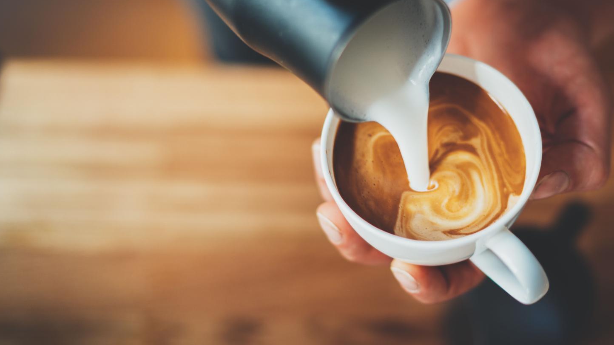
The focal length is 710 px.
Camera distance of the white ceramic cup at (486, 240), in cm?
29.3 cm
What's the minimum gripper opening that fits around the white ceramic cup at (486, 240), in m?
0.108 m
